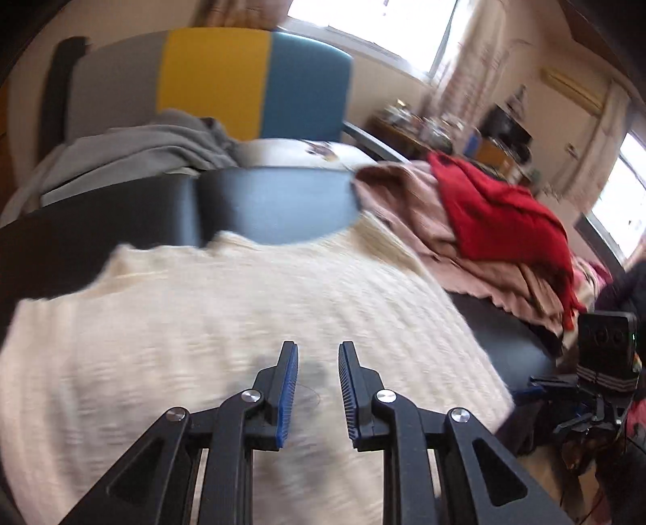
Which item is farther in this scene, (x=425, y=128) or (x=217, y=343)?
(x=425, y=128)

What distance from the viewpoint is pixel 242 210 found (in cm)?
31.5

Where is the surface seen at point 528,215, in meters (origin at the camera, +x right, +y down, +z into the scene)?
(0.377, -0.115, 0.317)

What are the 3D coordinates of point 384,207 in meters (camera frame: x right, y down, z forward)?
(0.109, -0.121, 0.394)

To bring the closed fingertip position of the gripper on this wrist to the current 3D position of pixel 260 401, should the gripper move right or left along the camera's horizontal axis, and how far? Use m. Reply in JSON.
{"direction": "left", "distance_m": 0.020}

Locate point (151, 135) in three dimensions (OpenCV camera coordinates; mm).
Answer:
(-473, -406, 489)

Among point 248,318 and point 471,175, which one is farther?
point 471,175

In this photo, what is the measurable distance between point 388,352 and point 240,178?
33.9 cm

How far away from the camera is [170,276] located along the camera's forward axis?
0.180m

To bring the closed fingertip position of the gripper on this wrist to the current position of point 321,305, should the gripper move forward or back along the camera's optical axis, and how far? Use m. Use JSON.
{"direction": "forward", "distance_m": 0.063}

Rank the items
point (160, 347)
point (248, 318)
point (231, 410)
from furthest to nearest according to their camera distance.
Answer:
point (248, 318) → point (160, 347) → point (231, 410)

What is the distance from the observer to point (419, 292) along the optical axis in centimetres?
22.8

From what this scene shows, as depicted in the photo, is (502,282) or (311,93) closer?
(502,282)

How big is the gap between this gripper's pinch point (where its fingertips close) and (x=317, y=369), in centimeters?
3.7

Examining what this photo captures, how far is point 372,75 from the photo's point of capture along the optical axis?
1.027 metres

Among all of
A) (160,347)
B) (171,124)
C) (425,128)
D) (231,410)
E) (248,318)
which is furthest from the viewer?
(425,128)

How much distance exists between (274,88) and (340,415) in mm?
990

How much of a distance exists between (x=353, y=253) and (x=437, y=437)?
20.0 cm

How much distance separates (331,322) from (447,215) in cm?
31.2

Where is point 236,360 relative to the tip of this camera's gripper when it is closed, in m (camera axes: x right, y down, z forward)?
(-0.053, 0.017, 0.017)

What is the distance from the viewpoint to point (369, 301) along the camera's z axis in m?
0.207

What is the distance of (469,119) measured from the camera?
3.998 ft

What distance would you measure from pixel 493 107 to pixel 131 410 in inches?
110.31

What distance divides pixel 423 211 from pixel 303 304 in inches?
11.46

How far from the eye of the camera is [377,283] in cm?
22.3

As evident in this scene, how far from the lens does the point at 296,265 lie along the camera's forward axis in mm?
219

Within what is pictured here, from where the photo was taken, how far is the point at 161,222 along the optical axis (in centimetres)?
26.1
